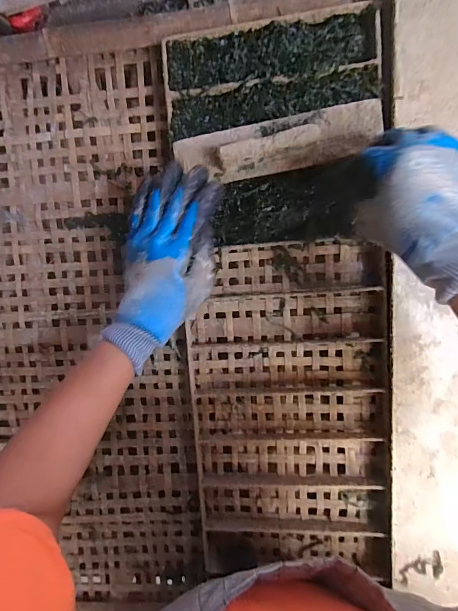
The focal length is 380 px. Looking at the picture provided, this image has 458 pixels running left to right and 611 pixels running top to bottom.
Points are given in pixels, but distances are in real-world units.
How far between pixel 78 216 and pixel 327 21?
353 mm

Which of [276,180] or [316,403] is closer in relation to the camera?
[276,180]

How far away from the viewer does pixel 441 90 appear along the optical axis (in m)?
0.423

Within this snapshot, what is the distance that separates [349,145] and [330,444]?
350 millimetres

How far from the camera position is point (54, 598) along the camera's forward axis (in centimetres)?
23.3

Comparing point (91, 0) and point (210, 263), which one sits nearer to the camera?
point (210, 263)

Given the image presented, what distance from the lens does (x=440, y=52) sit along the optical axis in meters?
0.417

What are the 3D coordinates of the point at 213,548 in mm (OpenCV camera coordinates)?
(-26, 335, 520)

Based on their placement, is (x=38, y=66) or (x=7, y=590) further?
(x=38, y=66)

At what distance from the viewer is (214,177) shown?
0.431 m

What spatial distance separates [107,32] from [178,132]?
0.147m

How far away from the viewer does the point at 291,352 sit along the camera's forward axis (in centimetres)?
48.5

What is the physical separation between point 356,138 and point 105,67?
1.008 feet

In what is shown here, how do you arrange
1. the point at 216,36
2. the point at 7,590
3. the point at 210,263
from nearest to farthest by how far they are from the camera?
the point at 7,590 → the point at 210,263 → the point at 216,36

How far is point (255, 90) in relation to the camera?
43.4cm

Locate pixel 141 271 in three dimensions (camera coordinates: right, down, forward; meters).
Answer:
(-0.090, -0.033, 0.368)

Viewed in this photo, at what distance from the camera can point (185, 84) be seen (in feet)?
1.425

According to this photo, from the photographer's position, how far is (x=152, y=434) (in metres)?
0.497

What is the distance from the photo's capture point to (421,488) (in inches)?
18.53

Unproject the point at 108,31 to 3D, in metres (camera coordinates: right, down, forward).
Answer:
(-0.146, -0.321, 0.436)

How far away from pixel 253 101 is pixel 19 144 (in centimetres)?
29.2

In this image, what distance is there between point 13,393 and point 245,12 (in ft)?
1.773

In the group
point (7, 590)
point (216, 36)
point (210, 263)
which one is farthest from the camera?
point (216, 36)
